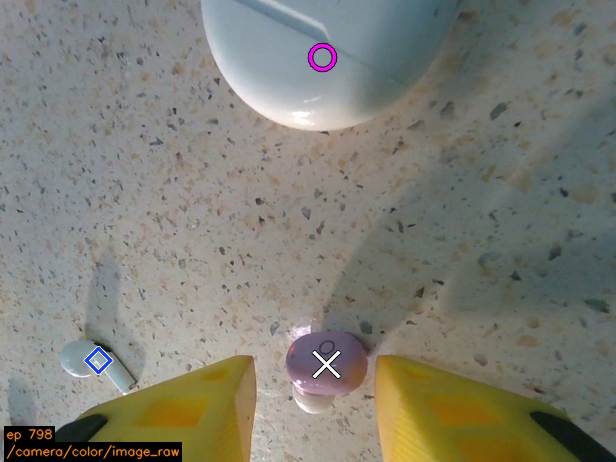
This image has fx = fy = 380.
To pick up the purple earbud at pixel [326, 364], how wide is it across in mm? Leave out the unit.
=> 19
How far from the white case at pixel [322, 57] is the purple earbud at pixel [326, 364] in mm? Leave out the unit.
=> 68
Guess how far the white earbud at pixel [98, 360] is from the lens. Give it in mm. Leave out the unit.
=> 148
